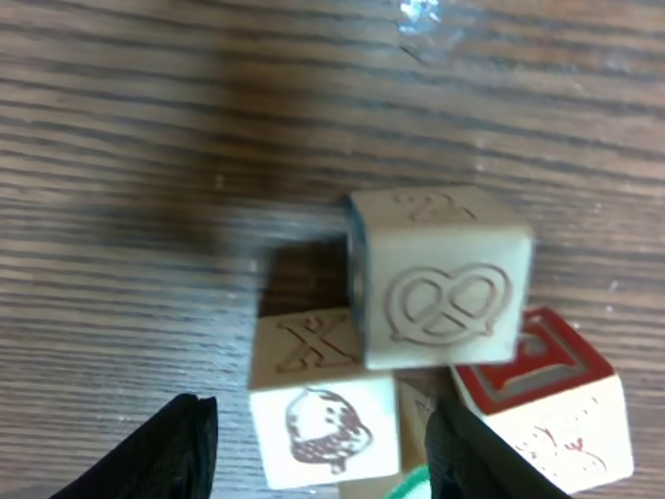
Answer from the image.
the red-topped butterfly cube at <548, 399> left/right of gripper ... right
